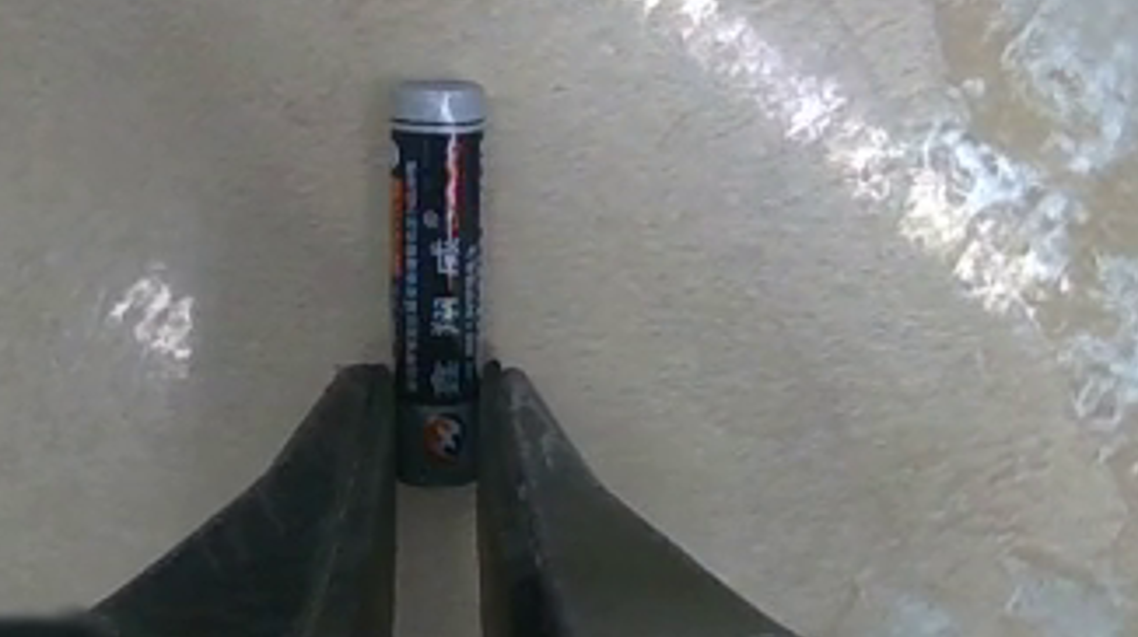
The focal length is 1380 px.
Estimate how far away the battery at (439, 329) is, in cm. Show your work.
True size ≈ 4.3 cm
Opposite edges: (439, 82), (439, 484)
Size in the image = 484 − 82 = 402 px
Distance = focal length × true size / size in the image = 1380 × 4.3 / 402 = 14.8 cm
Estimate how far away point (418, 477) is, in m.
0.15
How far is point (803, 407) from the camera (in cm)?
15.4
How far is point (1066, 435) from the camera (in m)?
0.16
